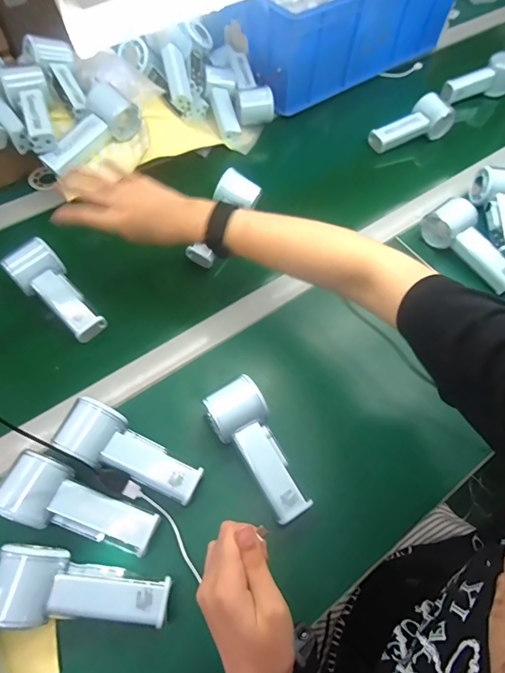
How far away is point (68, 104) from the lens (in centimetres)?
60.2

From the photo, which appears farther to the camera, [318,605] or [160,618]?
[318,605]

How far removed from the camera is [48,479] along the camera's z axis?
1.240 ft

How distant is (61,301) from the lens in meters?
0.51

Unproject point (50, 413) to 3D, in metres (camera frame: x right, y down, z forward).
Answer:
(-0.228, 0.087, 0.451)

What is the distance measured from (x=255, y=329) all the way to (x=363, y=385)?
0.17 meters

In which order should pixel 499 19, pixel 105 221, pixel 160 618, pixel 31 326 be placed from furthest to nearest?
pixel 499 19 → pixel 31 326 → pixel 105 221 → pixel 160 618

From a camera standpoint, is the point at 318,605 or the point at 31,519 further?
the point at 318,605

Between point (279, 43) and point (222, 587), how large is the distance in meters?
0.81

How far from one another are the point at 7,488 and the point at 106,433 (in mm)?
95

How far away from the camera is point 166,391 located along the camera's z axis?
1.706 ft

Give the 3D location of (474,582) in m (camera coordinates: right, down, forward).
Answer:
(0.161, 0.177, 0.288)

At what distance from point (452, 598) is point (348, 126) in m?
0.91

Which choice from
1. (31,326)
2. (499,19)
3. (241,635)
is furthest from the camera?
(499,19)

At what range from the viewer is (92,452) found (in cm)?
39.8

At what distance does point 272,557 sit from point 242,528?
33.2 centimetres

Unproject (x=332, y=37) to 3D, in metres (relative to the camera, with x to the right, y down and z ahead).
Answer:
(0.143, -0.533, 0.714)

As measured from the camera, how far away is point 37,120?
0.54 metres

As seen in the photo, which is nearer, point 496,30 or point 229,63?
point 229,63

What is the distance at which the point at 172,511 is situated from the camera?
41.7cm

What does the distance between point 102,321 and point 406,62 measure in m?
0.83

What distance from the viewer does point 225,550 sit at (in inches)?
11.23

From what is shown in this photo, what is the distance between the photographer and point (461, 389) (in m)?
0.33
